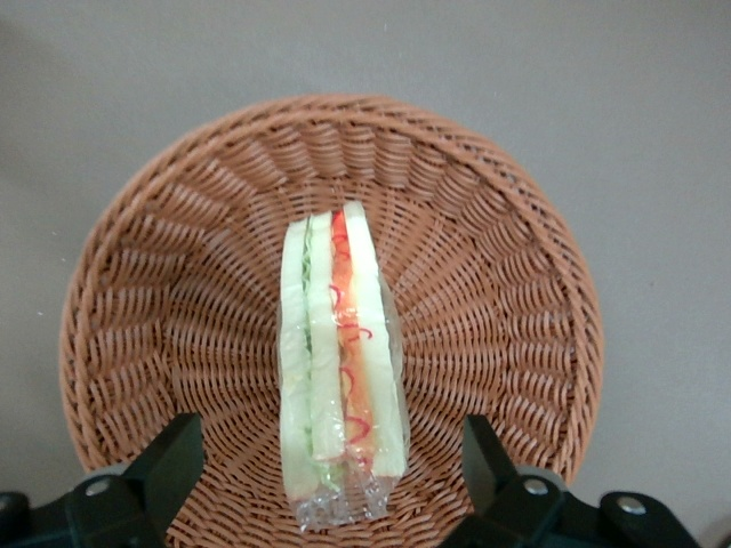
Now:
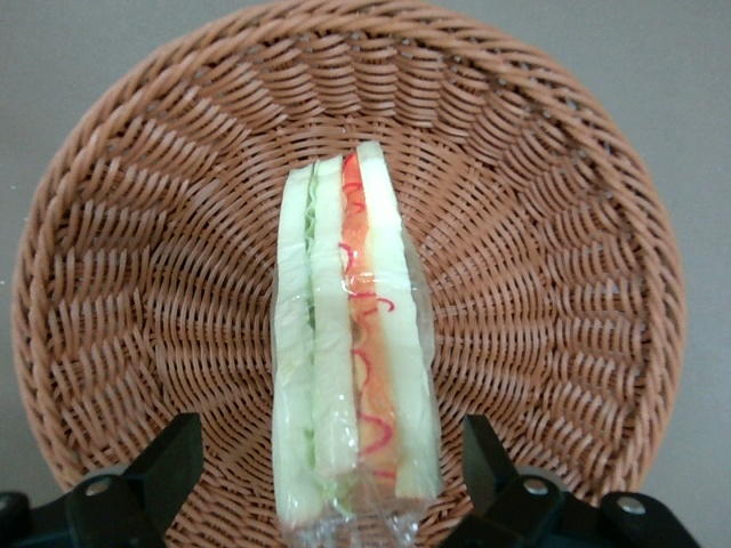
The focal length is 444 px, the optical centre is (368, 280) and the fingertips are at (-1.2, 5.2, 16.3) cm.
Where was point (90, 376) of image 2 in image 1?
[119, 392]
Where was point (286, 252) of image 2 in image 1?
[287, 292]
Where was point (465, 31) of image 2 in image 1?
[428, 122]
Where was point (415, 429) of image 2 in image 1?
[387, 426]
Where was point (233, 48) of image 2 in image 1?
[248, 133]
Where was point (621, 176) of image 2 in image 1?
[549, 232]
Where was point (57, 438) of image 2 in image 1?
[93, 445]
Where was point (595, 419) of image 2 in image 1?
[539, 426]
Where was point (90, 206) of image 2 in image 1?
[127, 252]
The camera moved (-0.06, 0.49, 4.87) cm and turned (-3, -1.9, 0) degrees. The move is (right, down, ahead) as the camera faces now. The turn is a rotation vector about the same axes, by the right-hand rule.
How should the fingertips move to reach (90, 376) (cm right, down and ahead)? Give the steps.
In image 1: (119, 392)
Lens distortion: small
With the camera's turn undone = (119, 392) rotated by (3, 1.9, 0) degrees = (141, 366)
Parallax in x = 141 − 90 = 51 px
Pixels from centre = 141 − 368 = -227 px
Depth = (focal length × move right − pixels from centre × move ahead) ÷ parallax = (444 × (-0.06) − (-227) × 4.87) ÷ 51 = (-26.64 − (-1105.49)) ÷ 51 = 1078.85 ÷ 51 = 21.2 cm
Right of the camera = (x − centre x) × depth ÷ focal length = (90 − 368) × 21.2 ÷ 444 = -13.3 cm
Down from the camera = (y − centre y) × depth ÷ focal length = (376 − 280) × 21.2 ÷ 444 = 4.6 cm
From the fingertips = (right, down, depth) − fingertips = (-13.3, 4.6, 21.2) − (-1.2, 5.2, 16.3) = (-12.1, -0.6, 4.9) cm
Would closing now pinch that exact spot? no
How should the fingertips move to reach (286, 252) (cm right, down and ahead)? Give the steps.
In image 1: (287, 292)
Lens distortion: small
With the camera's turn undone = (287, 292) rotated by (3, 1.9, 0) degrees = (302, 269)
Parallax in y = 269 − 252 = 17 px
Pixels from centre = 269 − 280 = -11 px
Depth = (focal length × move down − pixels from centre × move ahead) ÷ parallax = (444 × 0.49 − (-11) × 4.87) ÷ 17 = (217.56 − (-53.57)) ÷ 17 = 271.13 ÷ 17 = 15.9 cm
Right of the camera = (x − centre x) × depth ÷ focal length = (286 − 368) × 15.9 ÷ 444 = -2.9 cm
Down from the camera = (y − centre y) × depth ÷ focal length = (252 − 280) × 15.9 ÷ 444 = -1.0 cm
From the fingertips = (right, down, depth) − fingertips = (-2.9, -1.0, 15.9) − (-1.2, 5.2, 16.3) = (-1.7, -6.2, -0.4) cm
Would closing now pinch that exact spot? no
